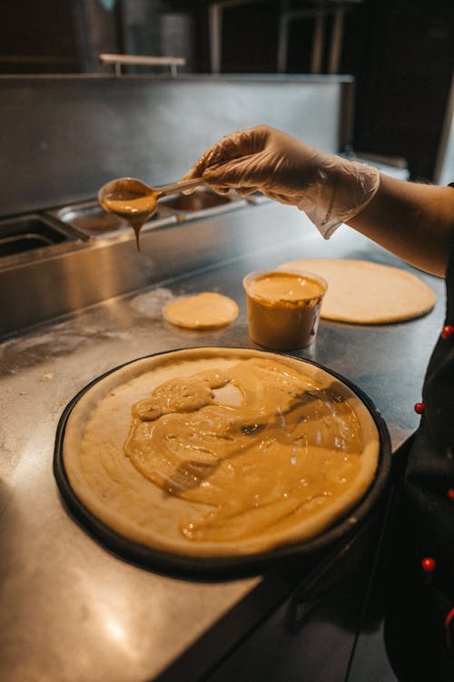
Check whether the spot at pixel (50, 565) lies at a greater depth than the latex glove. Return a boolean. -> False
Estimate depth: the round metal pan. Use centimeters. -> 54.6 cm
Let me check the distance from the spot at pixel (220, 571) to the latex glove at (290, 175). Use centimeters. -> 44.6 cm
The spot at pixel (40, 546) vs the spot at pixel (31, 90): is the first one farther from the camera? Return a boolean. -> False
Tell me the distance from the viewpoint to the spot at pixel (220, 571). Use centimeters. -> 54.4 cm
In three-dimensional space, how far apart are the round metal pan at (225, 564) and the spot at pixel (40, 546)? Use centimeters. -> 17.6 cm
